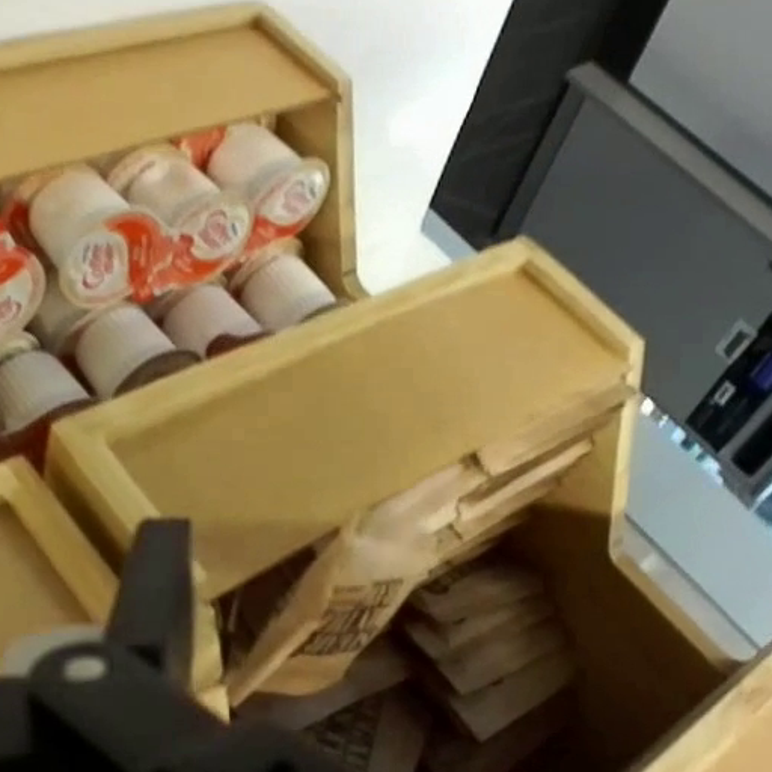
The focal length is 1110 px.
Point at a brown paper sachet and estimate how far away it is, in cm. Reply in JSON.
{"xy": [371, 563], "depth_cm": 25.7}
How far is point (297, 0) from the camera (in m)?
0.387
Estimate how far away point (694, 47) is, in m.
2.282
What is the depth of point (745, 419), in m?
2.437
